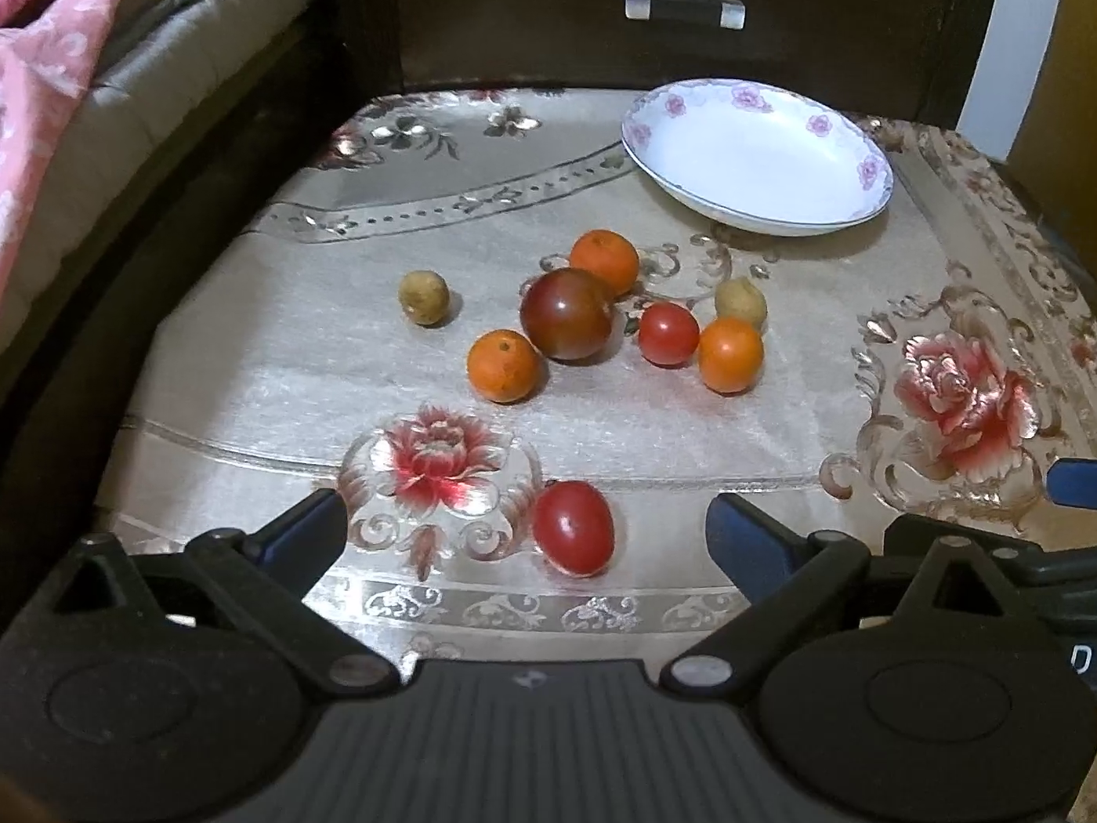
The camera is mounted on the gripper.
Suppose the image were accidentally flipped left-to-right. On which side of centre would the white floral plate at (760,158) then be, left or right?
Left.
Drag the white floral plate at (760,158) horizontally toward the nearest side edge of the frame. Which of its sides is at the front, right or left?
Right.
